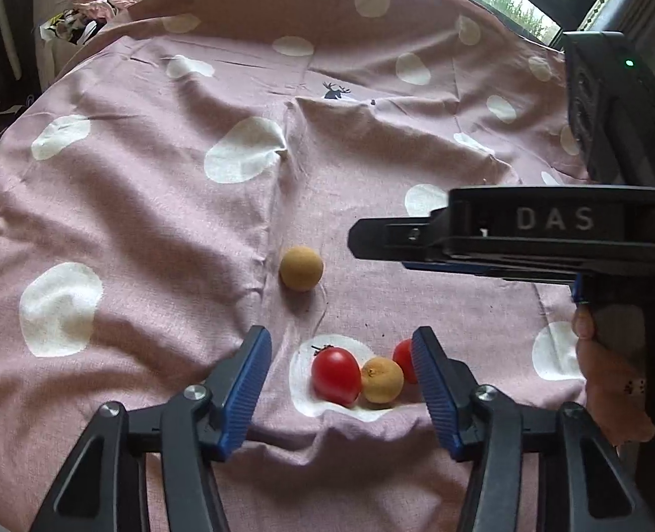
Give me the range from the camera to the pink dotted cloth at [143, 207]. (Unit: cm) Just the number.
16.8

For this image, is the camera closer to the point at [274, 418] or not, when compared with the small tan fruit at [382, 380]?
yep

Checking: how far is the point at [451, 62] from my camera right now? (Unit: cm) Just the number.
44.1

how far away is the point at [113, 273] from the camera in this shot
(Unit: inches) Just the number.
6.3

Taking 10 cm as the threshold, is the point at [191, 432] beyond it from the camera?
nope

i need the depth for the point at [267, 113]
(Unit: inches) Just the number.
9.1

